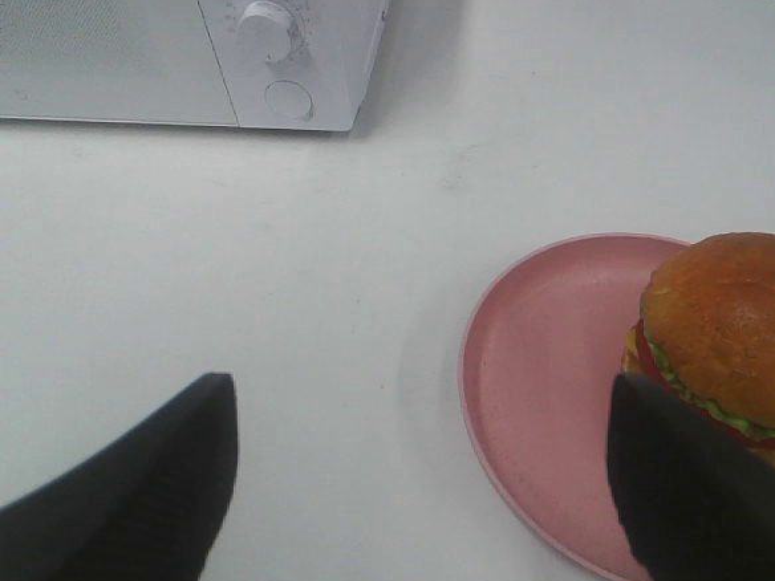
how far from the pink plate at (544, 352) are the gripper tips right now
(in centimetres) 29.1
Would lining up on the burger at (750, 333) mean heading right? yes
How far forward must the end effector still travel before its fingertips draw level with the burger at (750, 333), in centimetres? 15.3
